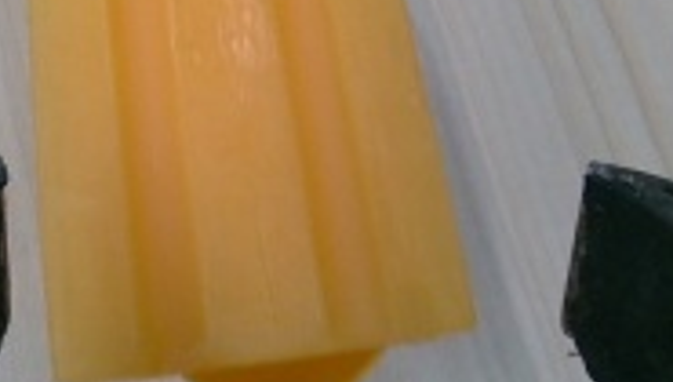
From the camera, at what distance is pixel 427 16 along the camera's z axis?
9.86 inches

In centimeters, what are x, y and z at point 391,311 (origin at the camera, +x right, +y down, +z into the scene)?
(0.9, 2.0, 13.8)

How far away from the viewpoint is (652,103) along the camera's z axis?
0.841 ft

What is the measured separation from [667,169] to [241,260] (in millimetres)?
164

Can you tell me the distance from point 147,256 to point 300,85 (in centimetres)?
4.2

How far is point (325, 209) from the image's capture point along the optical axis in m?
0.14

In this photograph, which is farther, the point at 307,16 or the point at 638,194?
the point at 307,16

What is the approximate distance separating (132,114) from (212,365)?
0.148 ft

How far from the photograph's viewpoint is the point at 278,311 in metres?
0.13

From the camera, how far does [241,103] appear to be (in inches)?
5.54

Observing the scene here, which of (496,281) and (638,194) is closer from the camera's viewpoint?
(638,194)

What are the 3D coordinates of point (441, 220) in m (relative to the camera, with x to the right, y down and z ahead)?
(0.018, 0.005, 0.143)

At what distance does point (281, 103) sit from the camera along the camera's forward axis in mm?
142

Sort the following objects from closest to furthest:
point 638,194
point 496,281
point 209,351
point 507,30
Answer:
1. point 638,194
2. point 209,351
3. point 496,281
4. point 507,30

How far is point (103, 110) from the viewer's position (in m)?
0.14

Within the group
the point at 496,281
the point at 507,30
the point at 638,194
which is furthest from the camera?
the point at 507,30

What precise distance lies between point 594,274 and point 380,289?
4.6cm

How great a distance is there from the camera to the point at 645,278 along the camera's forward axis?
90 mm

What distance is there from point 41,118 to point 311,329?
0.06 metres

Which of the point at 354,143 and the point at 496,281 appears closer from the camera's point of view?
the point at 354,143

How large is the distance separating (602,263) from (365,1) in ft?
0.24

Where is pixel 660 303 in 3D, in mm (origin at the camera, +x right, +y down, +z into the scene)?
(32, 11, 88)

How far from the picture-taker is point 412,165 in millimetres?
145
